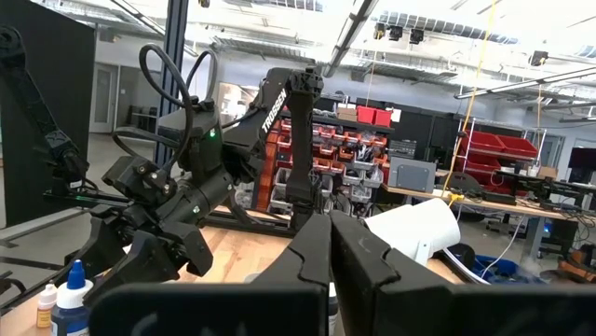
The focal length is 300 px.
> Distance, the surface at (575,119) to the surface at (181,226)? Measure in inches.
It's about 244.4 in.
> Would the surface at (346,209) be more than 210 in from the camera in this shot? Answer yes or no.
no
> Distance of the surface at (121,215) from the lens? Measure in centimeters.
It's 34.1 cm away.
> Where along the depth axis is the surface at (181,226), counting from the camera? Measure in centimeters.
Depth: 29.3 cm.
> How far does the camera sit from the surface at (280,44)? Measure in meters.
Roughly 4.606 m.
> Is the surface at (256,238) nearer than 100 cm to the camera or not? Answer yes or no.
yes
